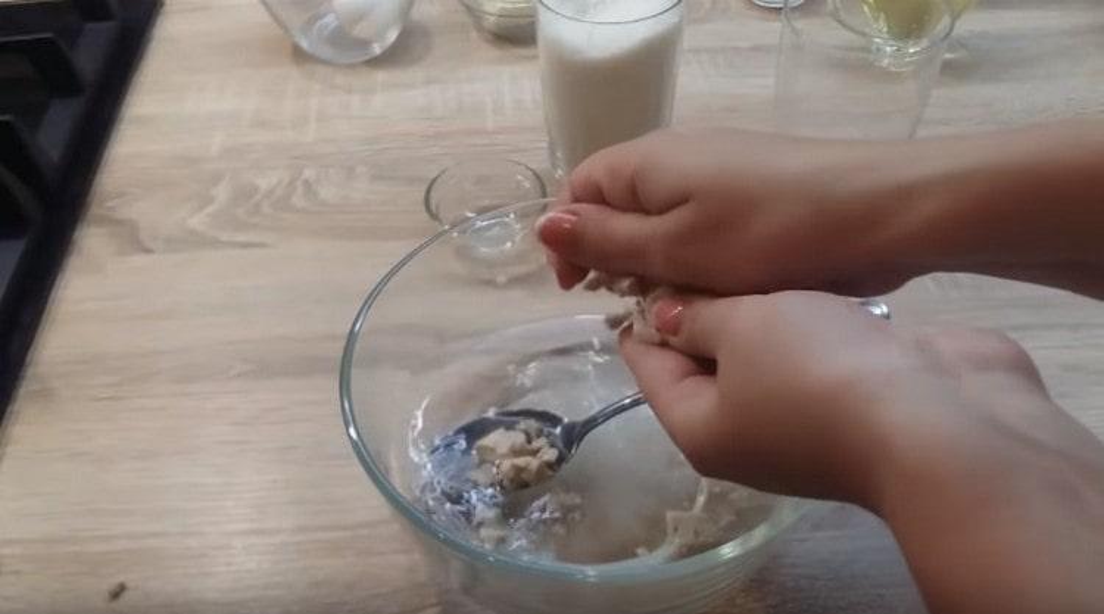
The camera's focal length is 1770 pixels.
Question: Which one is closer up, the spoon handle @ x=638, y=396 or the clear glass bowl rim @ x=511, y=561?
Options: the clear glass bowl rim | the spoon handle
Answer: the clear glass bowl rim

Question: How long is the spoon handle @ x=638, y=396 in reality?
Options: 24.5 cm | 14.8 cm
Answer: 14.8 cm

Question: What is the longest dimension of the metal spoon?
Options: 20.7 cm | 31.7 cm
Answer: 20.7 cm

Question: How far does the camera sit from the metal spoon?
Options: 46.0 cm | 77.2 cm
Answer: 77.2 cm

